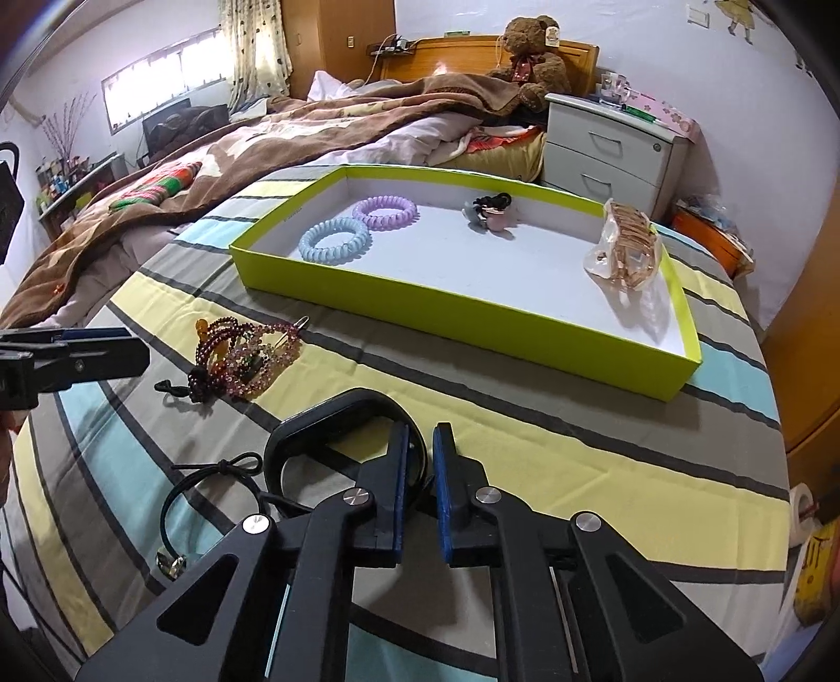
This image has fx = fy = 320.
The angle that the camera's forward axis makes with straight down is 40°.
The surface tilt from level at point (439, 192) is 75°.
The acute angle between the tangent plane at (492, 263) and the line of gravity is 89°.
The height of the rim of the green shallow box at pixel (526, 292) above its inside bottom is 3.1cm.
